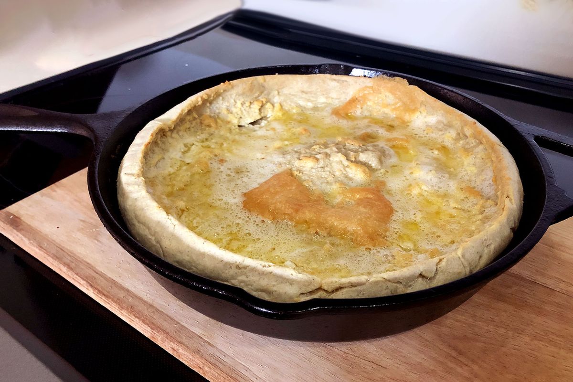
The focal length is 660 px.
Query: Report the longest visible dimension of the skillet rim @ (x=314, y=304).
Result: roughly 27.1 centimetres
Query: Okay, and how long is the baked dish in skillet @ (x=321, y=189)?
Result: roughly 28.8 centimetres
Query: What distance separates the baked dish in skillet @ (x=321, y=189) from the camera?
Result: roughly 47.1 centimetres
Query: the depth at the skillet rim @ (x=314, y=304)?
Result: roughly 35.9 centimetres
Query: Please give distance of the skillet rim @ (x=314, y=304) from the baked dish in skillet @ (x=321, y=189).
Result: roughly 12.9 centimetres
